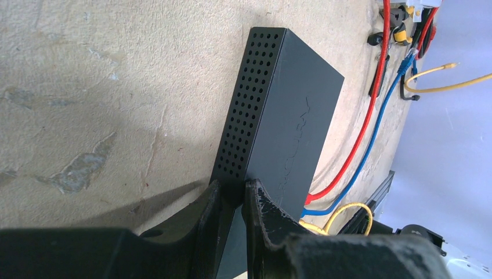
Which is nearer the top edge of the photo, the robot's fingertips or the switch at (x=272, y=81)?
the switch at (x=272, y=81)
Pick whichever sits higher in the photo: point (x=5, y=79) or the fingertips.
point (x=5, y=79)
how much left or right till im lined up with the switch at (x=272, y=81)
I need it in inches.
right 0.8 in
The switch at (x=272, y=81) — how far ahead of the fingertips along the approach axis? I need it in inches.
around 1.4 in
